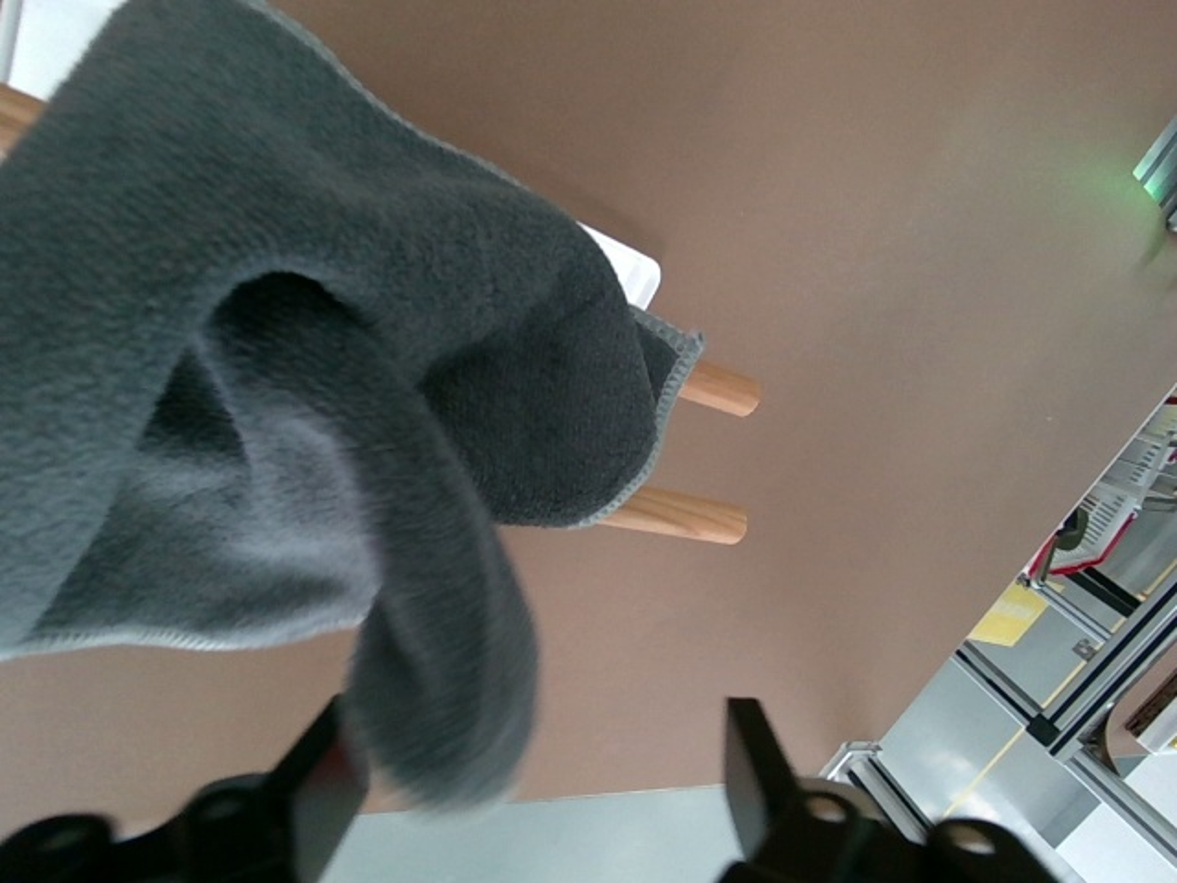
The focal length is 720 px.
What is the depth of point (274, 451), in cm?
11.3
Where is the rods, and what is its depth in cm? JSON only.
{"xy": [708, 387], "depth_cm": 24.7}
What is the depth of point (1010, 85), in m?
0.370
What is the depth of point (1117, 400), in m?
0.600
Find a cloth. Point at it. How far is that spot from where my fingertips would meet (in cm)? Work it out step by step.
Where the fingertips would meet: pixel (549, 719), depth ≈ 16.4 cm
Cloth: pixel (278, 368), depth ≈ 10.5 cm
Forward = object depth - fingertip depth = 10.5 - 16.4 = -5.9 cm
Right of the fingertips ≈ -3.7 cm
Down from the fingertips ≈ -7.4 cm
Straight-line distance = √(forward² + right² + down²) = √((-5.9)² + (-3.7)² + (-7.4)²) = 10.2 cm
